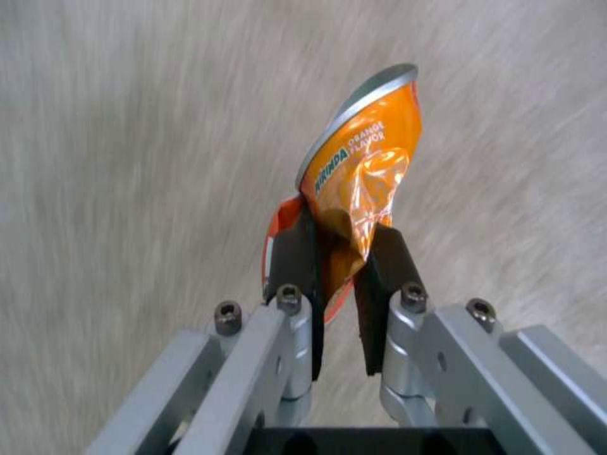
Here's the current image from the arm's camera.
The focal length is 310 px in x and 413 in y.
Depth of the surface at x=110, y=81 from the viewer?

about 0.149 m

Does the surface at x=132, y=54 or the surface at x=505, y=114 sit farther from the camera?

the surface at x=505, y=114

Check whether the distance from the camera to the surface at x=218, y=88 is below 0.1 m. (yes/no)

no

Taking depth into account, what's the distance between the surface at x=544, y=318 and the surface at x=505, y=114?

about 0.119 m

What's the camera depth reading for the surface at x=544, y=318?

about 0.201 m

